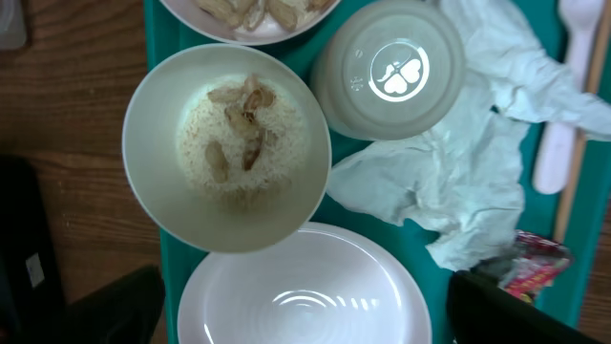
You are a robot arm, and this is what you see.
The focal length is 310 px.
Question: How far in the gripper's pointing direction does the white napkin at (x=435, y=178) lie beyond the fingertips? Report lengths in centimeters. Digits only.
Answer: 10.5

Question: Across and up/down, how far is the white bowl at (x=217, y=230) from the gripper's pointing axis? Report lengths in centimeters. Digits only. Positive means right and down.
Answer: (-5.7, 4.9)

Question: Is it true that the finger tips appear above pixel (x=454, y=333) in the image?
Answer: yes

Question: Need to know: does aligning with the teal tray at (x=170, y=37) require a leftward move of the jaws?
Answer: yes

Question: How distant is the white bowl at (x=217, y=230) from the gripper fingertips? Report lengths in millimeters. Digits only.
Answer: 118

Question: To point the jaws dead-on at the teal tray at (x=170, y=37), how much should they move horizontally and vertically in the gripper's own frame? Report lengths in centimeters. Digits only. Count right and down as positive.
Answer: (-8.9, -6.3)

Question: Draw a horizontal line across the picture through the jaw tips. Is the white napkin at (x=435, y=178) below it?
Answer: no

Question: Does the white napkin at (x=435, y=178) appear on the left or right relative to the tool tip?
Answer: right

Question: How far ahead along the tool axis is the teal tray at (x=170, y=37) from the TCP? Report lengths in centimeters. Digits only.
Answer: 15.0

